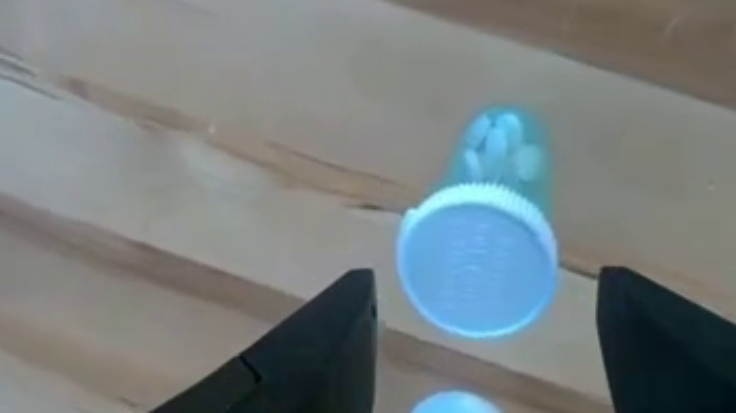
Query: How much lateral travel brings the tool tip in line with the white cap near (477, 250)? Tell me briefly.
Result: 0.4 cm left, approximately.
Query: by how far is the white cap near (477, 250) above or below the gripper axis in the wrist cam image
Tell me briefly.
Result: Shift 0.8 cm up to line up.
